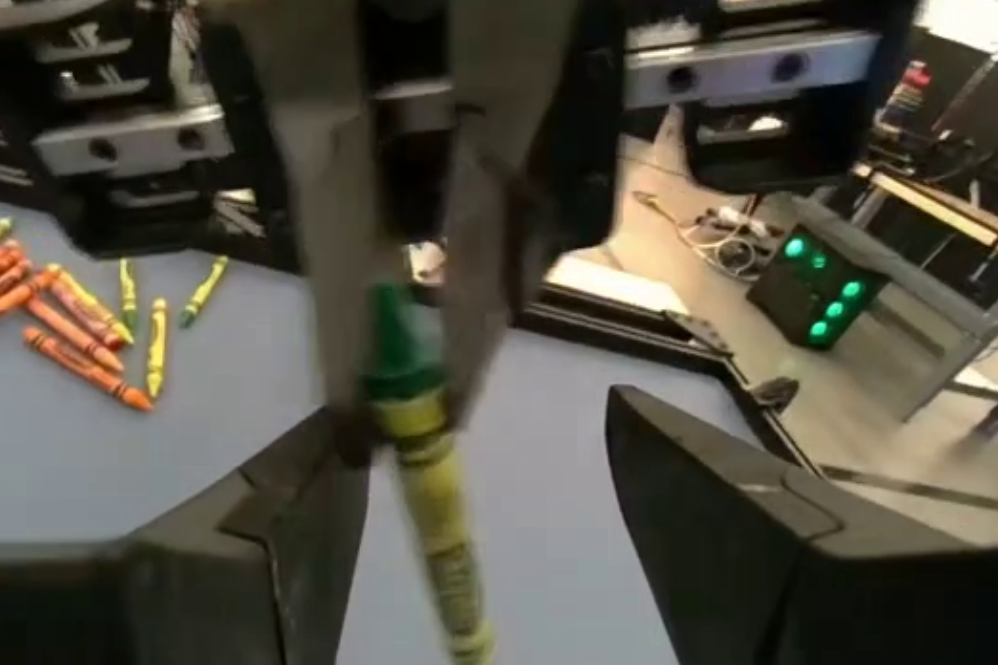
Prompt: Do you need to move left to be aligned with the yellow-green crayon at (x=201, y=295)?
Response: Yes

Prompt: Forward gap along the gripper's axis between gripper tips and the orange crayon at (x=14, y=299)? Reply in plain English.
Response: 26.1 centimeters in the pointing direction.

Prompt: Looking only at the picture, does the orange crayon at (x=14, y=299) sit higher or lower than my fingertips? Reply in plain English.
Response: The orange crayon at (x=14, y=299) is higher in the picture.

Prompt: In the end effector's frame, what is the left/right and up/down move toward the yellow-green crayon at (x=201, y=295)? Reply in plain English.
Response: Move the gripper 17.3 centimeters left and 8.8 centimeters down.

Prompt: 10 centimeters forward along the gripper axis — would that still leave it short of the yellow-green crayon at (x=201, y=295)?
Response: Yes

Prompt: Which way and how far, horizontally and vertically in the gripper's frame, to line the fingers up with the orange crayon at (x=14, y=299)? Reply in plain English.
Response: Aligning the claw with the orange crayon at (x=14, y=299) in the end effector's frame takes 26.1 centimeters left and 6.6 centimeters down.

